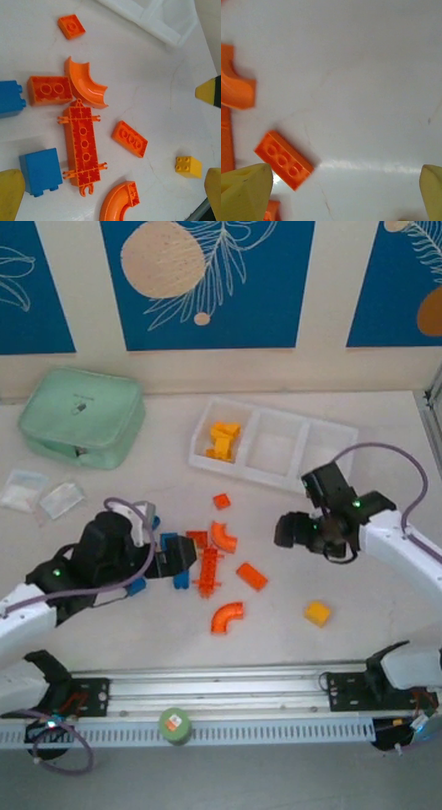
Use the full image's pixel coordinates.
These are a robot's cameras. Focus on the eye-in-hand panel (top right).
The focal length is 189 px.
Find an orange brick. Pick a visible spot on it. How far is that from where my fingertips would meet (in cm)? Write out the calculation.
Where the fingertips would meet: pixel (346, 173), depth ≈ 9.4 cm
Orange brick: pixel (283, 159), depth ≈ 19.9 cm
Ahead = object depth − fingertip depth = 19.9 − 9.4 = 10.5 cm
Right of the fingertips ≈ -6.5 cm
Down from the fingertips ≈ 2.3 cm
Straight-line distance = √(ahead² + right² + down²) = √(10.5² + (-6.5)² + 2.3²) = 12.6 cm
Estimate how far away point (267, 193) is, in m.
0.090
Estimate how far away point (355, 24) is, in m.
0.166
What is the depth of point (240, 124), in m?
0.220
